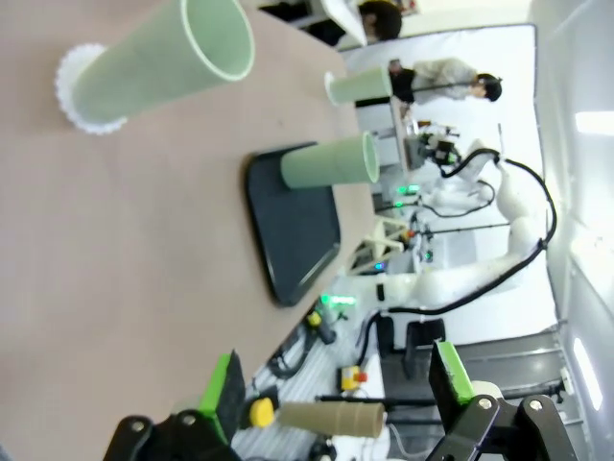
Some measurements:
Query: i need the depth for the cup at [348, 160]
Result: The distance from the camera to the cup at [348, 160] is 55.8 cm.
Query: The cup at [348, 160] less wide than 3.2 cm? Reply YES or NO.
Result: NO.
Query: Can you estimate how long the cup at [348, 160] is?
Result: The estimate for the length of the cup at [348, 160] is 17.3 cm.
